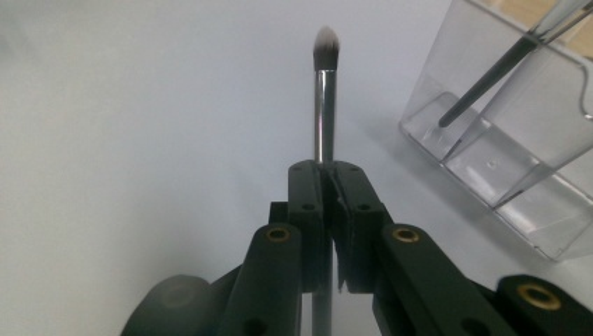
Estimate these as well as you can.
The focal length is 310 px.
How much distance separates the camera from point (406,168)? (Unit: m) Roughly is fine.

roughly 0.21 m

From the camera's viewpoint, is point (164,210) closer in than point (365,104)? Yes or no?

yes

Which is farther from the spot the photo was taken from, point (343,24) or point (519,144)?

point (343,24)

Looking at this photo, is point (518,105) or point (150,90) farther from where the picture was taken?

point (150,90)

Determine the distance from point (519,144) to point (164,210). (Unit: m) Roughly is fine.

roughly 0.20 m

